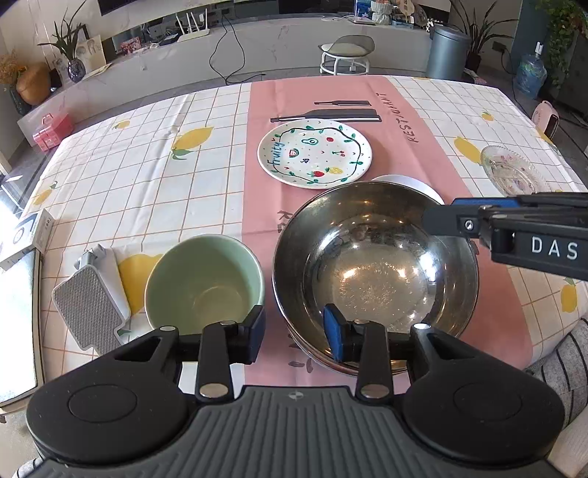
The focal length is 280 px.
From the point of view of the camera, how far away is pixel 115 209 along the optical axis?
326 mm

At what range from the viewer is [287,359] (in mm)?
217

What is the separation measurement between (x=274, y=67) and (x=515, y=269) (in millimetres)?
1672

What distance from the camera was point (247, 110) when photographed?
0.431 m

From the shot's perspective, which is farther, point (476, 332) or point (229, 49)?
point (229, 49)

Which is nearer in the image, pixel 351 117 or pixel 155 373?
pixel 155 373

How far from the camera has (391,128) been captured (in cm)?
39.1

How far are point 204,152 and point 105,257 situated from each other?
0.204 metres

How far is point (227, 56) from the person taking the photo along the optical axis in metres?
1.318

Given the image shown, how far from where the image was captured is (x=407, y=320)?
18.2 centimetres

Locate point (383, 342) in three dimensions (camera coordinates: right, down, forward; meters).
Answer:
(0.029, 0.032, 0.084)

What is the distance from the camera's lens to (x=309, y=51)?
1.353m

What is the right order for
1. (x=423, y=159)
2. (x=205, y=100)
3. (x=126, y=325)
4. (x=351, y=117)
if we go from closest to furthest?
(x=126, y=325) < (x=423, y=159) < (x=351, y=117) < (x=205, y=100)

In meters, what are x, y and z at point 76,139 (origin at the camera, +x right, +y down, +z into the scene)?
(-0.527, -0.255, 0.468)

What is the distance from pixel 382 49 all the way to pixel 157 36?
1471mm

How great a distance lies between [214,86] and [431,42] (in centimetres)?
142.5

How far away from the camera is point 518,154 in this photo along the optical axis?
369 mm

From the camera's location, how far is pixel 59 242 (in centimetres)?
30.1

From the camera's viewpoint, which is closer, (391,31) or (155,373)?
(155,373)

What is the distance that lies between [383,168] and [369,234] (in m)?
0.178

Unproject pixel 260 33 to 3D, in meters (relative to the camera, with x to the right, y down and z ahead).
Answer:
(-0.201, -1.220, 1.225)

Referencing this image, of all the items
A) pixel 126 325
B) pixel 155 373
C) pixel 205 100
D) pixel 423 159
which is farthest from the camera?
pixel 205 100

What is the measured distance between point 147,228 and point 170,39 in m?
1.655
